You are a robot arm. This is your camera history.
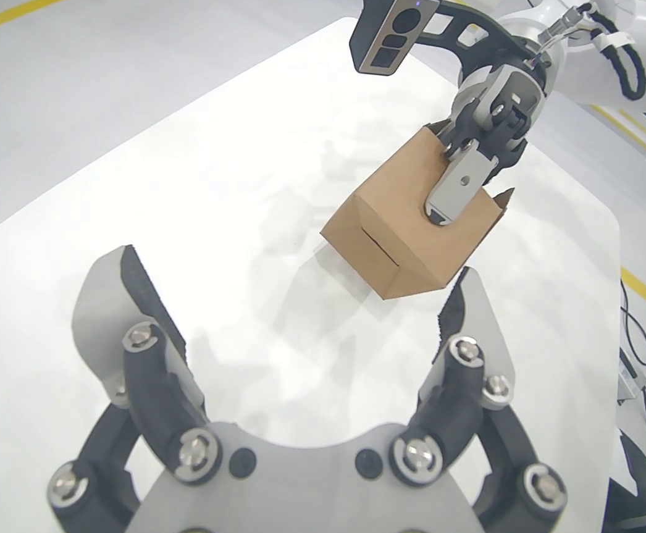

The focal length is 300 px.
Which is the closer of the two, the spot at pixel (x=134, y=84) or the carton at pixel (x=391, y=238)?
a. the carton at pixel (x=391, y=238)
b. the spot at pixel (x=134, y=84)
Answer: a.
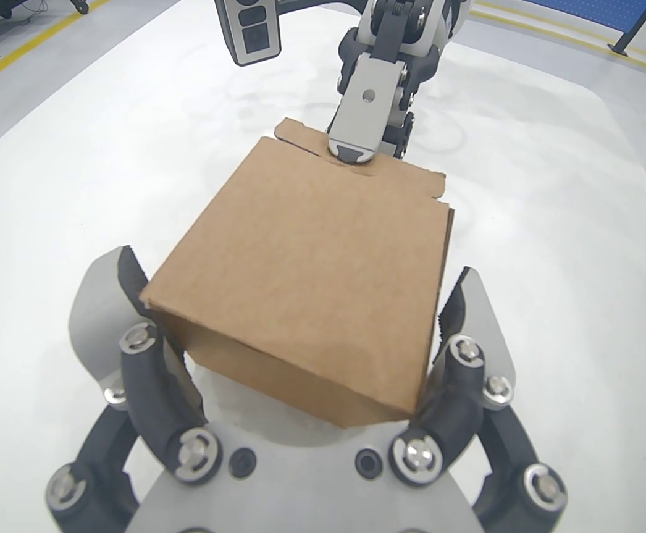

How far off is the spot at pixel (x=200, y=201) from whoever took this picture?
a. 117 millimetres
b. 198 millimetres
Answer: b.
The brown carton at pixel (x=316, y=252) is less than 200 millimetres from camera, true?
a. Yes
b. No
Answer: a.
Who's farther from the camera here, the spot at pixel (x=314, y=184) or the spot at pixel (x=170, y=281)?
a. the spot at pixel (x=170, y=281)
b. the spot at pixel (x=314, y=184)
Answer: b.
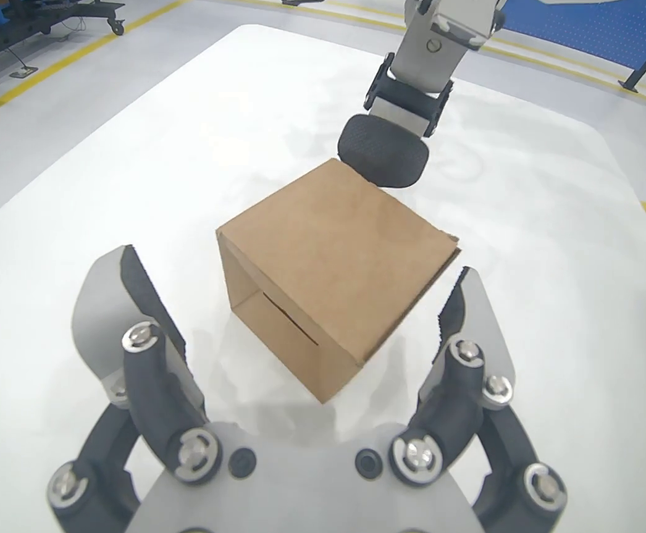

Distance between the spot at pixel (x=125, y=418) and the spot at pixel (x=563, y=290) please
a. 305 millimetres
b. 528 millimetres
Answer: a.
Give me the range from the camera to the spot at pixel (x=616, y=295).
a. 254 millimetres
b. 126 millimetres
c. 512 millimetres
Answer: a.
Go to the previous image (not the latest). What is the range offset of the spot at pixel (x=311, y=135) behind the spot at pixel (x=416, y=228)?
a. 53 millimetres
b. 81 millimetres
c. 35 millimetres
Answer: c.
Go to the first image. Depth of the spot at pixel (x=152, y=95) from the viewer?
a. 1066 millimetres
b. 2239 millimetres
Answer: a.
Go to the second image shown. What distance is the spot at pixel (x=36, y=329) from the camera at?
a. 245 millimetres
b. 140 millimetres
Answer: b.
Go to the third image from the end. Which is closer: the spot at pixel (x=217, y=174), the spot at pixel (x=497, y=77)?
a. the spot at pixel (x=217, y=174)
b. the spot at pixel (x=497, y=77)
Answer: b.
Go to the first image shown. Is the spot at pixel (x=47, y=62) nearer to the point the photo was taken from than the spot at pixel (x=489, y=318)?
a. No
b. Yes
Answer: a.
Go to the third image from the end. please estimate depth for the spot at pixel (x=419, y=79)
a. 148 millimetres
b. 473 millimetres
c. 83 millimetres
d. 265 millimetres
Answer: b.
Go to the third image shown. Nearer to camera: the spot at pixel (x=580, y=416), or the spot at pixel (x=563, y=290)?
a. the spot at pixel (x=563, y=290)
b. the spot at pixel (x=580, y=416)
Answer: b.
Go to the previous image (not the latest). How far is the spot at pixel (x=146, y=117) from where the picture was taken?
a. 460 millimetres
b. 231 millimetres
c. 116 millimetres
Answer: b.
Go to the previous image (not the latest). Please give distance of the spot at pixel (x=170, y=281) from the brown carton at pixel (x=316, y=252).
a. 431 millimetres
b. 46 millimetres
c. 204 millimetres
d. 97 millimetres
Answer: b.
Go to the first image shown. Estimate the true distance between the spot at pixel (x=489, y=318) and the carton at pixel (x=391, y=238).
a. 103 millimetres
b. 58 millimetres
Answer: a.
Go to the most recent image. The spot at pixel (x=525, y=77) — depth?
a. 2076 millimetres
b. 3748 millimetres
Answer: a.
